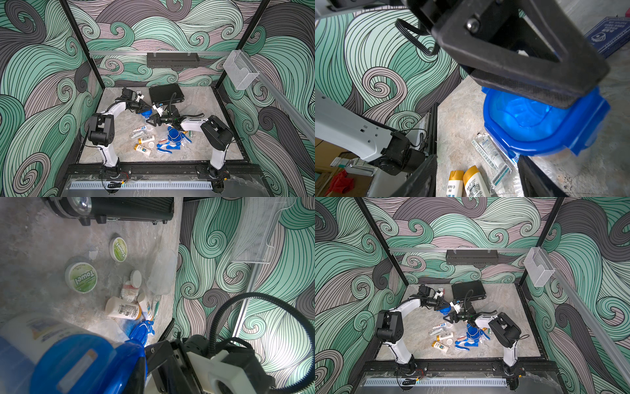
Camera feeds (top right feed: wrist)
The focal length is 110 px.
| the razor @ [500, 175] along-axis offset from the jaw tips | 6.3 centimetres |
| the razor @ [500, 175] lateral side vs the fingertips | Right |
